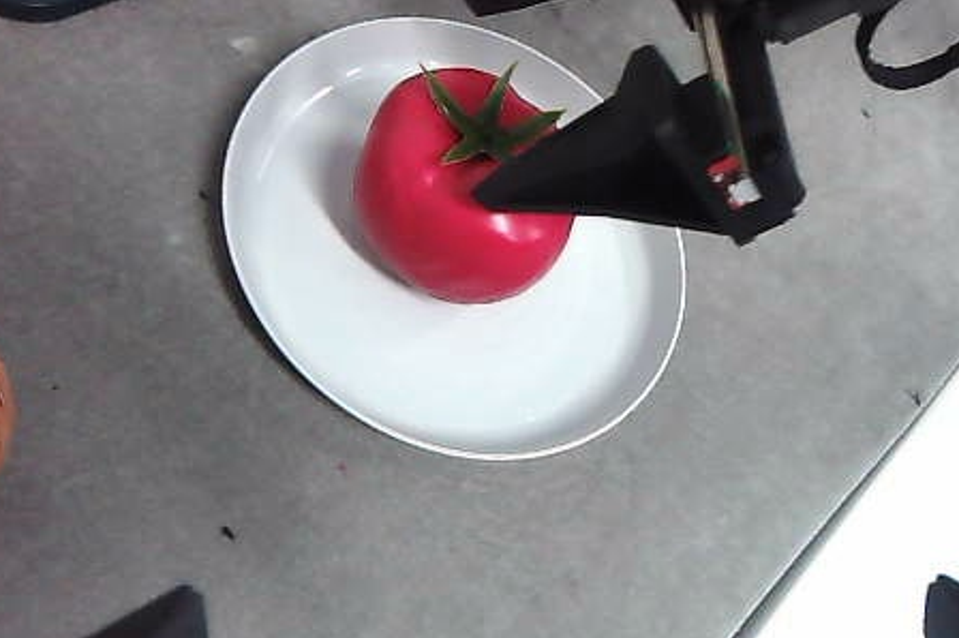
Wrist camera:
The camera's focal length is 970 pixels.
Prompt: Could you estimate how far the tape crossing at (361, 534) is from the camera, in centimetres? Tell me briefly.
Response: I don't see a tape crossing.

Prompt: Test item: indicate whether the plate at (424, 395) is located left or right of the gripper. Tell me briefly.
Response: The plate at (424, 395)? left.

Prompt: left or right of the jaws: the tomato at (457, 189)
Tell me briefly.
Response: I'm going with left.

